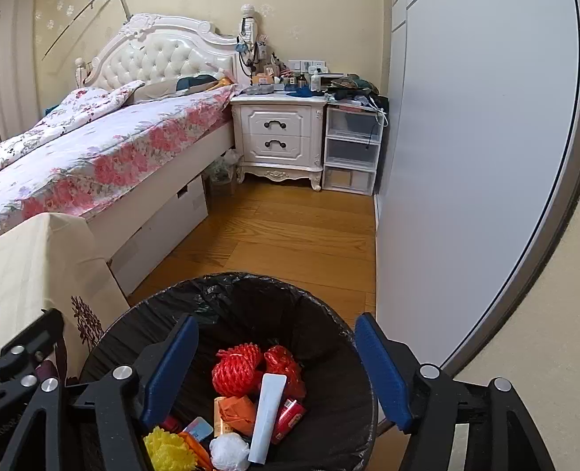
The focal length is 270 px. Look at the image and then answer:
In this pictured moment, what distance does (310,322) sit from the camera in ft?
0.890

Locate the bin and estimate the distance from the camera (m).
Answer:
(228, 300), 0.294 m

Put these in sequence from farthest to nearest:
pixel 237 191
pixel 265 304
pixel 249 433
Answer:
pixel 237 191 → pixel 265 304 → pixel 249 433

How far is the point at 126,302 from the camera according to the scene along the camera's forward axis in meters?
0.465

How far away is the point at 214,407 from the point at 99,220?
2.321 ft

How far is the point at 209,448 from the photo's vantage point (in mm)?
201

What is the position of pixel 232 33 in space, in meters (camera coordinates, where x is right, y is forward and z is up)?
(-0.384, 1.505, 1.428)

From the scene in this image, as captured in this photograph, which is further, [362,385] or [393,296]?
[393,296]

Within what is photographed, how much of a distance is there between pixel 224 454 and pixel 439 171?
0.566 meters

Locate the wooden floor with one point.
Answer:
(299, 238)

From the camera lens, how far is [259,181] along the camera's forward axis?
173.4 cm

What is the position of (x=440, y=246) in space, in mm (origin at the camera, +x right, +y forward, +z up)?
(265, 429, -17)

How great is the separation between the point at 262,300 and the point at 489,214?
11.42 inches

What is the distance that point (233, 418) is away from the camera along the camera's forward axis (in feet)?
0.722

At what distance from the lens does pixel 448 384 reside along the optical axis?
0.064m

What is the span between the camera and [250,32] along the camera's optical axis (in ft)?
4.702

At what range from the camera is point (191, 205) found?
1.258 metres

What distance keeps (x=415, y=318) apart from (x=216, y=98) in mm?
1359

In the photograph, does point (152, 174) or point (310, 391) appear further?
point (152, 174)
